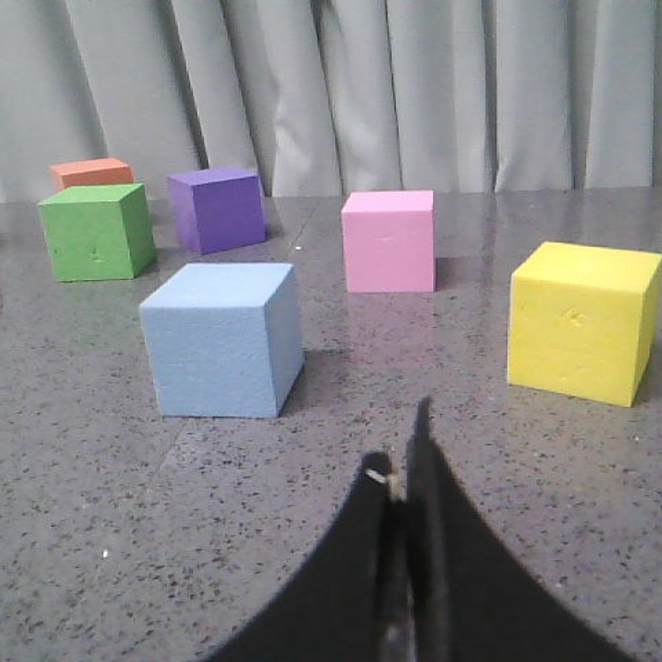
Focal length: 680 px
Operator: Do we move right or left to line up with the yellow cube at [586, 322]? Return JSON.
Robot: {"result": "right"}
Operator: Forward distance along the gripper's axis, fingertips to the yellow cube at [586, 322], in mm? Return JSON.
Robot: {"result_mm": 200}
